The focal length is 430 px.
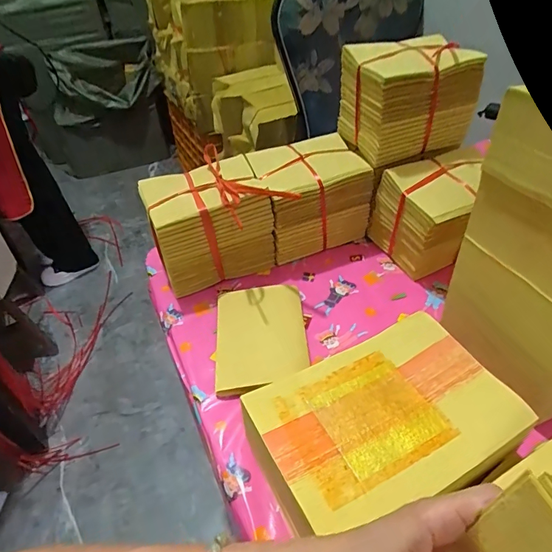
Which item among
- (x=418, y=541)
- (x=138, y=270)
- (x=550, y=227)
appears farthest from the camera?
(x=138, y=270)

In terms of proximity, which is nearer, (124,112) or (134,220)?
(134,220)

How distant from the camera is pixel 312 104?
4.161ft

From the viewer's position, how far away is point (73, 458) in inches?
48.16

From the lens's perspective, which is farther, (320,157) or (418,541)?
(320,157)

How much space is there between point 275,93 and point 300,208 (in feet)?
3.388

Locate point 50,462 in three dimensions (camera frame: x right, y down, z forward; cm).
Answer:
(-64.2, 53.1, 121.0)

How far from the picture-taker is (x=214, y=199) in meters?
0.563

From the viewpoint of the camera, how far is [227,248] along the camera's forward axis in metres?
0.610

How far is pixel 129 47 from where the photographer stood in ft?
6.892

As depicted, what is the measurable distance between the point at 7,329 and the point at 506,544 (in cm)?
160.4

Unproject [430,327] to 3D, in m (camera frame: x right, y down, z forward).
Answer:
(0.173, 0.057, 0.475)

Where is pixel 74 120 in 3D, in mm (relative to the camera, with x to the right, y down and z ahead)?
(-1000, -774, 2113)

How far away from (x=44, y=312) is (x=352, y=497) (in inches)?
61.65

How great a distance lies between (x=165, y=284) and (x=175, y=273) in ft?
0.196

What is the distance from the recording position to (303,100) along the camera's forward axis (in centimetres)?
125.7

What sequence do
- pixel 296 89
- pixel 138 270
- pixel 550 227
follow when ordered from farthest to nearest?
pixel 138 270 > pixel 296 89 > pixel 550 227

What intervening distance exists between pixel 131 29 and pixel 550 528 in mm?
2865

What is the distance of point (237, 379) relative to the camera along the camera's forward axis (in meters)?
0.549

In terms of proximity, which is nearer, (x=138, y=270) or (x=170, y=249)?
(x=170, y=249)

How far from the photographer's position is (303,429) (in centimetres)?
40.1

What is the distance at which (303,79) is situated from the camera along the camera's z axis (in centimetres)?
121.8

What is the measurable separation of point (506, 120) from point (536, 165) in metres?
0.049
